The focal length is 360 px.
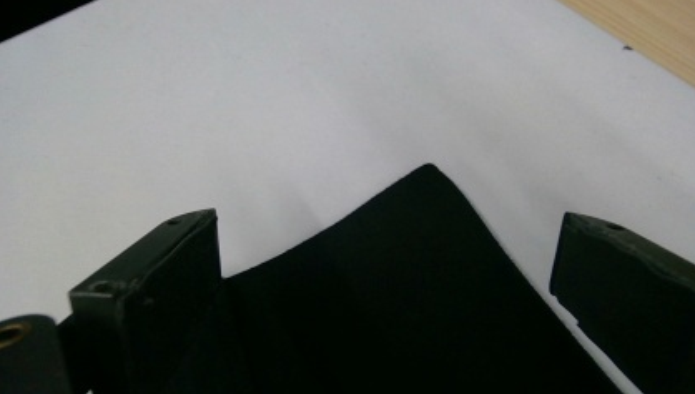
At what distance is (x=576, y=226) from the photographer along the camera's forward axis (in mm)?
84

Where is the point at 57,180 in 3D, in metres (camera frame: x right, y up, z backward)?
(-0.126, 0.007, -0.156)

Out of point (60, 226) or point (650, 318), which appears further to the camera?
point (60, 226)

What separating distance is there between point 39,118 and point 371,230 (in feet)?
0.56

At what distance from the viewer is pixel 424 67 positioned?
6.27 inches

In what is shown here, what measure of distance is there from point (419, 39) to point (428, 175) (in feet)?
0.24

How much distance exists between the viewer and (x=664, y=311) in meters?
0.06

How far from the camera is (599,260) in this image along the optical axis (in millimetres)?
77

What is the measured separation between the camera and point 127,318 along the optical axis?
0.06 meters

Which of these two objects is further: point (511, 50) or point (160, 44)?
point (160, 44)

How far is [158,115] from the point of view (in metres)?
0.17

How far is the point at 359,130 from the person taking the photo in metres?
0.15

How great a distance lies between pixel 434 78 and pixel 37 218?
0.18 meters

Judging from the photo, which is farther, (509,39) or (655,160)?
(509,39)

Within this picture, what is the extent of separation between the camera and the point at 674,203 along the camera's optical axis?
121 millimetres

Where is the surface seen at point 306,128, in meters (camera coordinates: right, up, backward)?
(-0.017, 0.029, -0.152)

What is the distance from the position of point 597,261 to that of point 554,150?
69 millimetres
